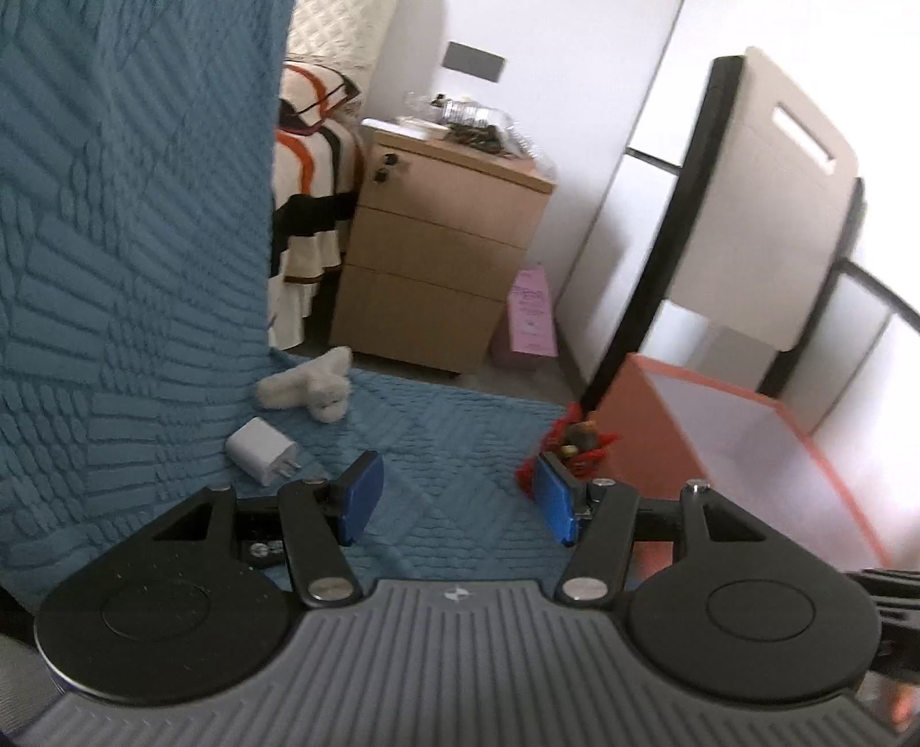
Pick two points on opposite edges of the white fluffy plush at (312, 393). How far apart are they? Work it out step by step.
Real size ≈ 5.7 cm
Edges: (300, 365), (325, 422)
Size in the image = sqrt((325 - 300)^2 + (422 - 365)^2) = 62 px
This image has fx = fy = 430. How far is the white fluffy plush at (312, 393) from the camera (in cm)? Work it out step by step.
Distance from the camera = focal length * real size / size in the image = 430 * 5.7 / 62 = 39.5 cm
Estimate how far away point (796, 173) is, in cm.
37.3
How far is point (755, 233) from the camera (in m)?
0.41
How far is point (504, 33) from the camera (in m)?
1.00
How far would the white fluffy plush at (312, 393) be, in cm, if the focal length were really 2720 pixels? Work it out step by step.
Distance from the camera = focal length * real size / size in the image = 2720 * 5.7 / 62 = 250.1 cm
